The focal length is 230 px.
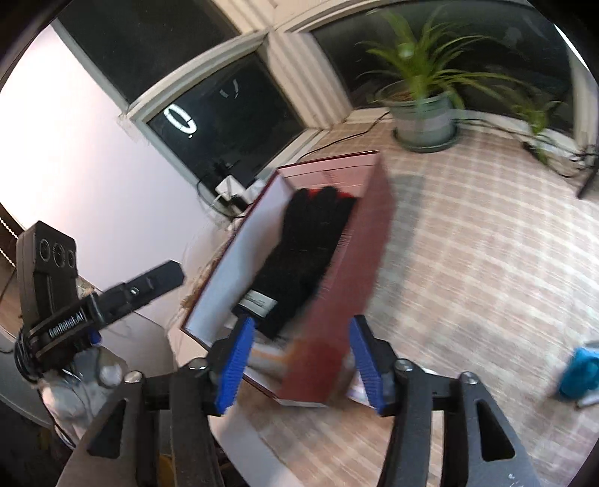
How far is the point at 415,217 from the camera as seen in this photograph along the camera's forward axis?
0.312 meters

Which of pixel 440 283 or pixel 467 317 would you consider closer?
pixel 467 317

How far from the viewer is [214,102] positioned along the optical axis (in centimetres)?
43.9

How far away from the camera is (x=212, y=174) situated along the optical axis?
50.3 cm

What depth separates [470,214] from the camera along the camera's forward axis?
0.862 ft

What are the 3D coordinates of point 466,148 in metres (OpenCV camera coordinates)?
(0.320, -0.215, 0.324)

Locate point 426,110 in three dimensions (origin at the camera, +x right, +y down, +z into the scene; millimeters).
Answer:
(217, -258, 293)

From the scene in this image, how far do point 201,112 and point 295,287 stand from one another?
0.483 meters

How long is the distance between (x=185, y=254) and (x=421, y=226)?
468 mm

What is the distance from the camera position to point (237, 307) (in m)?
0.255

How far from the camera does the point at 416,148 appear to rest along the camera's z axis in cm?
37.4

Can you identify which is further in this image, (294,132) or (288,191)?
(294,132)

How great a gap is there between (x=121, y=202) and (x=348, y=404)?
0.503 m

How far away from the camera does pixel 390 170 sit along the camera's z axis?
394mm

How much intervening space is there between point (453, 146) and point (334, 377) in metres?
0.459

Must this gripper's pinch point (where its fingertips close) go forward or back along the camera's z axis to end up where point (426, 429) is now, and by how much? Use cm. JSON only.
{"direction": "back", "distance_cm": 8.5}

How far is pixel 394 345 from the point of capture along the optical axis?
0.233 m

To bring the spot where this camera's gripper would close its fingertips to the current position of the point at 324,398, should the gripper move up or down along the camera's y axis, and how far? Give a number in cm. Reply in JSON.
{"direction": "down", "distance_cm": 11.5}

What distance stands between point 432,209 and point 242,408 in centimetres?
40.1

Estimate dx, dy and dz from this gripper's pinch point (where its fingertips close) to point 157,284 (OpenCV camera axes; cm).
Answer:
(-10.2, -1.9, 1.1)

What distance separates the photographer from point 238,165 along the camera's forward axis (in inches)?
19.39

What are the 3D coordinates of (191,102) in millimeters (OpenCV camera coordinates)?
(-254, -368, 403)

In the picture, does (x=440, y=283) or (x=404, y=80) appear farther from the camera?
(x=404, y=80)

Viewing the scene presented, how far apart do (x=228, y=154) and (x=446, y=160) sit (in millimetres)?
492

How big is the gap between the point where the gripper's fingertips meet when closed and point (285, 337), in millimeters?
104

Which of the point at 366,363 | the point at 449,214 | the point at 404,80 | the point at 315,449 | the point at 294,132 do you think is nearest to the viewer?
the point at 366,363

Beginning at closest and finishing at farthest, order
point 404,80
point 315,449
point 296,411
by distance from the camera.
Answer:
point 315,449 → point 296,411 → point 404,80
